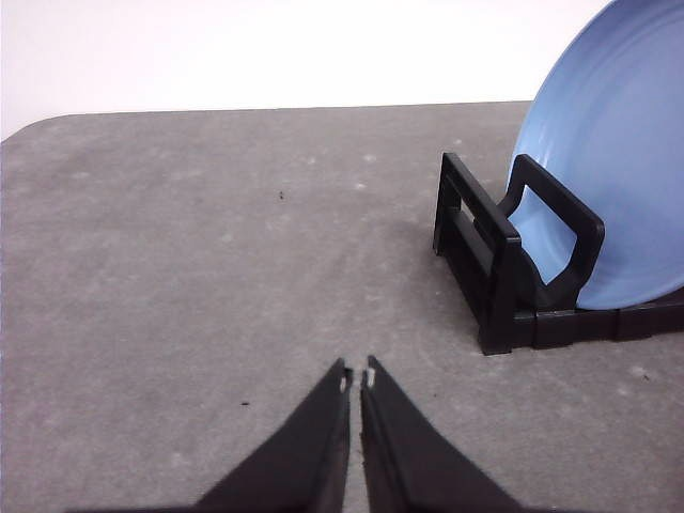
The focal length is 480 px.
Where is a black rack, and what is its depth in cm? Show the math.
Pixel: (521, 310)
Edges: (548, 172), (566, 344)
Size in the image = √((566 - 548)² + (344 - 172)²) = 173 px
Real size ≈ 10.5 cm
Distance from the camera = focal length × real size / size in the image = 480 × 10.5 / 173 = 29.1 cm
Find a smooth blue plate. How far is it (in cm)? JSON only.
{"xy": [604, 122], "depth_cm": 32.8}
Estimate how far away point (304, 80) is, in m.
0.69
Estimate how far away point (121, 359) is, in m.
0.28
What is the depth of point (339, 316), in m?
0.31
